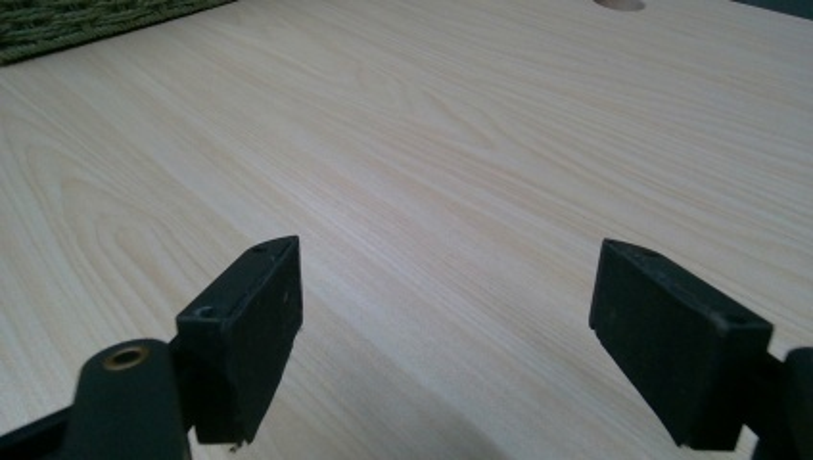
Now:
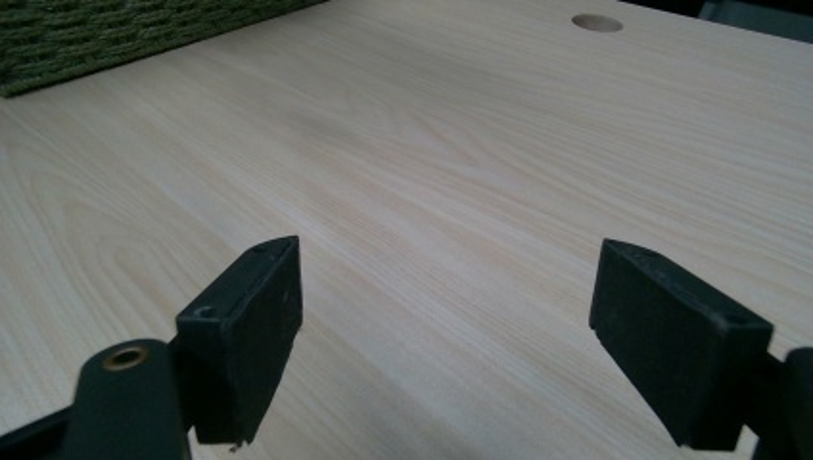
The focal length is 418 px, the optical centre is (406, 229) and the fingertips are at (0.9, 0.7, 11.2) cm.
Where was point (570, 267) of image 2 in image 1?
[590, 257]
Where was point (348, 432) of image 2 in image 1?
[360, 427]
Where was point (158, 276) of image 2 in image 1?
[160, 258]
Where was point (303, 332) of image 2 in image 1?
[311, 322]
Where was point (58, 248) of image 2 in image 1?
[55, 226]
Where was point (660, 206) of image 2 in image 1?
[686, 195]
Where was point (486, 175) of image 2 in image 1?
[504, 159]
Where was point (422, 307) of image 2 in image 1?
[438, 296]
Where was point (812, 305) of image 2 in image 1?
out of view
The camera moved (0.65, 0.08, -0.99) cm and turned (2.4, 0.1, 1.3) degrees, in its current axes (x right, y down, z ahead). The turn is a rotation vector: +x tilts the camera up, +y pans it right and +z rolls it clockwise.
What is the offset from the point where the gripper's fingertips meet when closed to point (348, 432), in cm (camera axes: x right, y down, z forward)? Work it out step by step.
Same point in image 1: (360, 427)
Lens distortion: small
Corrected for the turn = (360, 427) rotated by (-2.4, -0.1, -1.3) degrees = (363, 450)
Parallax in y = 450 - 432 = 18 px
Pixels from centre = 450 - 229 = 221 px
Depth = (focal length * move down - pixels from centre * move ahead) / parallax = (418 * 0.08 - 221 * (-0.99)) / 18 = (33.44 - (-218.79)) / 18 = 252.23 / 18 = 14.0 cm
Right of the camera = (x - centre x) * depth / focal length = (348 - 406) * 14.0 / 418 = -1.9 cm
Down from the camera = (y - centre y) * depth / focal length = (432 - 229) * 14.0 / 418 = 6.8 cm
Offset = (right, down, depth) - fingertips = (-1.9, 6.8, 14.0) - (0.9, 0.7, 11.2) = (-2.8, 6.1, 2.8) cm
Between the fingers? no
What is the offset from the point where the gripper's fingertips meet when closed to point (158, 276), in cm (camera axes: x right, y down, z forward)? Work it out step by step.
Same point in image 1: (160, 258)
Lens distortion: small
Corrected for the turn = (160, 258) rotated by (-2.4, -0.1, -1.3) degrees = (159, 281)
Parallax in y = 281 - 276 = 5 px, too small to triangulate
Depth: about 18.6 cm
Right of the camera = (x - centre x) * depth / focal length = (158 - 406) * 18.6 / 418 = -11.0 cm
Down from the camera = (y - centre y) * depth / focal length = (276 - 229) * 18.6 / 418 = 2.1 cm
Offset = (right, down, depth) - fingertips = (-11.0, 2.1, 18.6) - (0.9, 0.7, 11.2) = (-11.9, 1.4, 7.4) cm
Between the fingers? no
